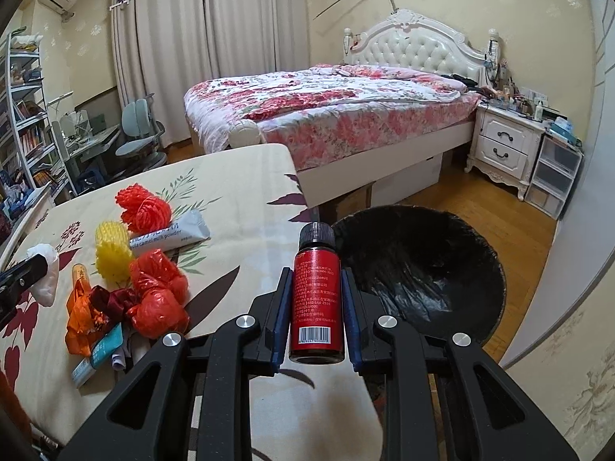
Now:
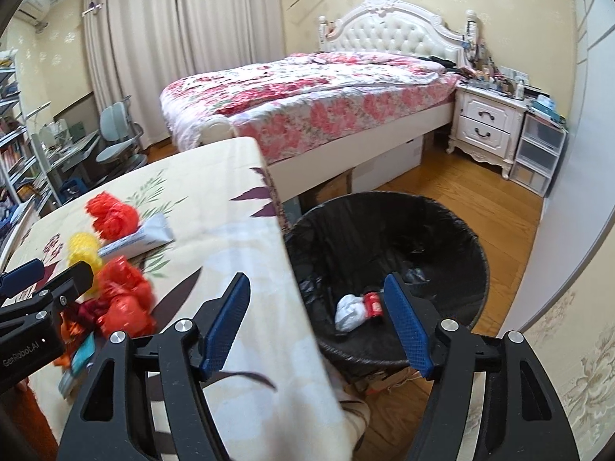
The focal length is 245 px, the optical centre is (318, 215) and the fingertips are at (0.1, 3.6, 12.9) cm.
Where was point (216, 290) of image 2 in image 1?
[257, 287]
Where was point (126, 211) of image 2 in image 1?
[159, 205]
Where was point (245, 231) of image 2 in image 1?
[283, 234]
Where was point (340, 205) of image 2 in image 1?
[367, 216]
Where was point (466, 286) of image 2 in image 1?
[483, 302]
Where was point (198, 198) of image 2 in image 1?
[234, 199]
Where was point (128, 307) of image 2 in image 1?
[164, 300]
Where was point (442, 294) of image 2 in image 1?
[459, 309]
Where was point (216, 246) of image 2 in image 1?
[254, 247]
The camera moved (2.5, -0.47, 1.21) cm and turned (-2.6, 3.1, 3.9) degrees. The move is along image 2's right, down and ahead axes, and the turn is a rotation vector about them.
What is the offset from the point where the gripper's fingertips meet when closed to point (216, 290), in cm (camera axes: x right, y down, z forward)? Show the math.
Match in image 1: (257, 287)
Lens distortion: too large to triangulate
Depth ≈ 18.8 cm
Right of the camera ≈ -8.6 cm
Down from the camera ≈ 6.3 cm
From the fingertips = (right, down, depth) - fingertips = (-8.6, 6.3, 18.8) - (0.1, 3.6, 12.9) = (-8.7, 2.7, 5.9) cm
Between the fingers? no
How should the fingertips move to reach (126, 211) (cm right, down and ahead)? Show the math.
Match in image 1: (159, 205)
Lens distortion: too large to triangulate
Depth ≈ 22.4 cm
Right of the camera ≈ -22.7 cm
Down from the camera ≈ -0.5 cm
From the fingertips = (right, down, depth) - fingertips = (-22.7, -0.5, 22.4) - (0.1, 3.6, 12.9) = (-22.8, -4.1, 9.5) cm
Between the fingers? no
